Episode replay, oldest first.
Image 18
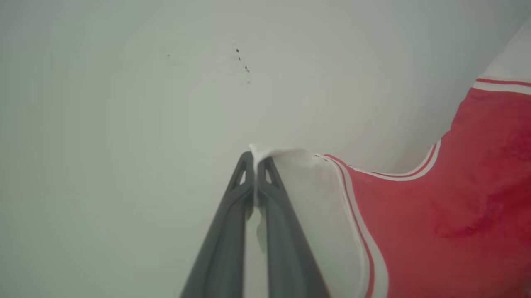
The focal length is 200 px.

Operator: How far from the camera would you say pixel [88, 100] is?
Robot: ~10.3 in.
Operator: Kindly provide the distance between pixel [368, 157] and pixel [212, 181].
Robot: ~9.8 in.
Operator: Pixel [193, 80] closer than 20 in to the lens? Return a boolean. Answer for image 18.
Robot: True
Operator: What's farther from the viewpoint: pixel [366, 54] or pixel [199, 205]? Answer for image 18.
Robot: Pixel [366, 54].
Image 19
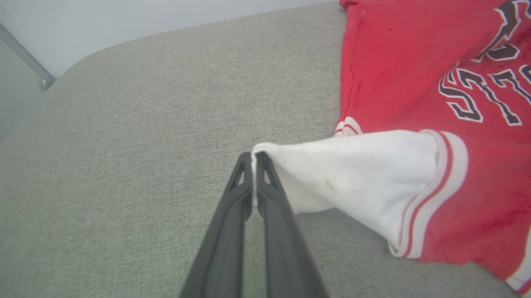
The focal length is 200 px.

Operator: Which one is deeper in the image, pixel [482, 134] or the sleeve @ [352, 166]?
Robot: Pixel [482, 134].
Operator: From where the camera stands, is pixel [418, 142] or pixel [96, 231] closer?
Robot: Pixel [418, 142].
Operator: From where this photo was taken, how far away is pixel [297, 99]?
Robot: ~7.7 in.
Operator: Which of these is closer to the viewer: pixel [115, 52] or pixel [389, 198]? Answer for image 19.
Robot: Pixel [389, 198].
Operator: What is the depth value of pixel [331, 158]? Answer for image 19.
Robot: ~4.2 in.
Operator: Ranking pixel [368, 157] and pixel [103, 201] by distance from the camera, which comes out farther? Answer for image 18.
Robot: Pixel [368, 157].
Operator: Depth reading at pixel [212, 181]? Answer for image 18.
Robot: ~11.3 in.
